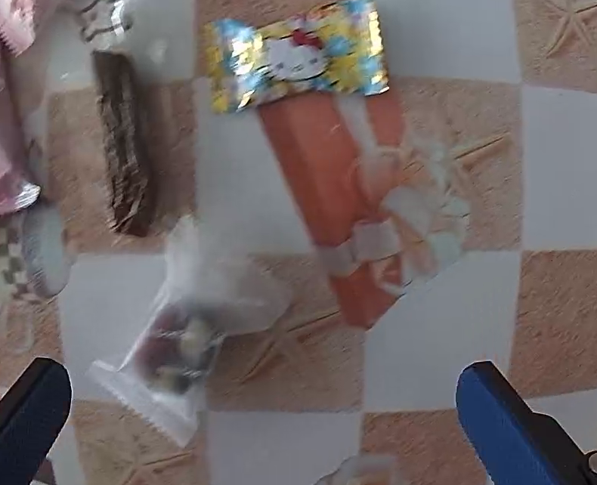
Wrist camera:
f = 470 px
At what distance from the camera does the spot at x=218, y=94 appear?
0.170 metres.

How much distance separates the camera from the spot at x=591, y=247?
0.179 metres.

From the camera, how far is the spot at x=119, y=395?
0.181 metres.

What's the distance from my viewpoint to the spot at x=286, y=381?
0.189 metres.

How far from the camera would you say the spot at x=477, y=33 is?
0.166 metres.

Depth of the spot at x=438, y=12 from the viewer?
0.165 metres.

